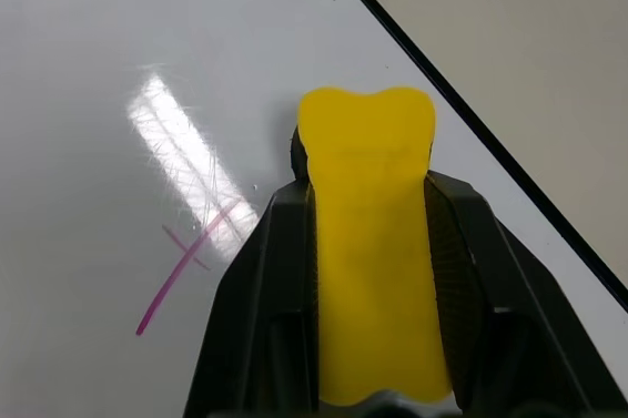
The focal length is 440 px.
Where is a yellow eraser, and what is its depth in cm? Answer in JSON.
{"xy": [372, 252], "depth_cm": 8.6}
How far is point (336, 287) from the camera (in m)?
0.082
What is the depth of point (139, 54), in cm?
11.6
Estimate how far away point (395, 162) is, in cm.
9.6
